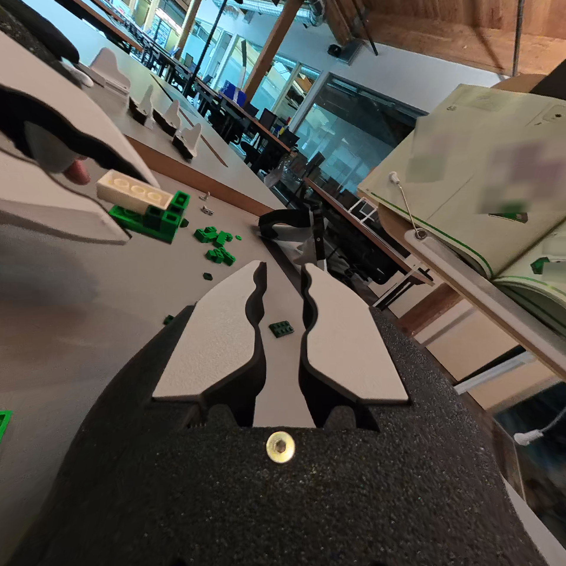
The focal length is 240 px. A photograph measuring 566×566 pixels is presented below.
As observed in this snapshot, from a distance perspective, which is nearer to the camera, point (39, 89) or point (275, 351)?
point (39, 89)

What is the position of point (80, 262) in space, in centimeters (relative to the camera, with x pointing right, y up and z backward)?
(-14.8, 1.5, -17.3)

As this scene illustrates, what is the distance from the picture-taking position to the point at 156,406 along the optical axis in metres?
0.06

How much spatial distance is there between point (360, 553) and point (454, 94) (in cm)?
43.7

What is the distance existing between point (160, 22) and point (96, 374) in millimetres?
7664

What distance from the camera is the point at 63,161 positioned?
14.2cm

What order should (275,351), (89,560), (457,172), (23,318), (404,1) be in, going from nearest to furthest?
(89,560) → (23,318) → (275,351) → (457,172) → (404,1)

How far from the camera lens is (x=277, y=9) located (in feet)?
15.51

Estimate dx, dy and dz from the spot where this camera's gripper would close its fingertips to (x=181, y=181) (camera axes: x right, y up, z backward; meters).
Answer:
(-0.172, 0.162, -0.259)

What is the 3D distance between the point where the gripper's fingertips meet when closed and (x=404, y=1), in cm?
578.8

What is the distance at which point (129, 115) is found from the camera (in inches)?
16.00

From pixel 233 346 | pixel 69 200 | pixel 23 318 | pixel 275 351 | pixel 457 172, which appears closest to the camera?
pixel 233 346

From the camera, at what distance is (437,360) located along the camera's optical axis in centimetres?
321.3

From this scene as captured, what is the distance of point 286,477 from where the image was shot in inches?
1.78

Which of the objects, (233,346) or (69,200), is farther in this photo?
(69,200)

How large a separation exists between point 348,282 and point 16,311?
103.12 inches

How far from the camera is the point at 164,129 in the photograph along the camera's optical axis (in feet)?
1.52

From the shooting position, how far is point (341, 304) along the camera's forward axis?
95 mm

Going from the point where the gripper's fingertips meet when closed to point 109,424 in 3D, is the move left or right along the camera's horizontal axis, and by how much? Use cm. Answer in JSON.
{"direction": "left", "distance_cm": 4.1}

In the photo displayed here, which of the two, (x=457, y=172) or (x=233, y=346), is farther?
(x=457, y=172)

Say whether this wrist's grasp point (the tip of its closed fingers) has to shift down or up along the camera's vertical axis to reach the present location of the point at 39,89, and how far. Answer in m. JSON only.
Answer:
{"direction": "up", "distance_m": 0.079}

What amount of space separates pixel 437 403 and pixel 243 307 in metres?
0.07

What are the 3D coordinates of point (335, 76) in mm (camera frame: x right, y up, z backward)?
(1052, 4152, -4775)

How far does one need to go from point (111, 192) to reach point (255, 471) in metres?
0.14

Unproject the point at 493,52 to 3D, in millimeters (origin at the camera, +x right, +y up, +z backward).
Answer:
(2700, 2969, -3052)

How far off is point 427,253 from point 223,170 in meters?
0.45

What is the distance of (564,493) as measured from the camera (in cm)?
215.1
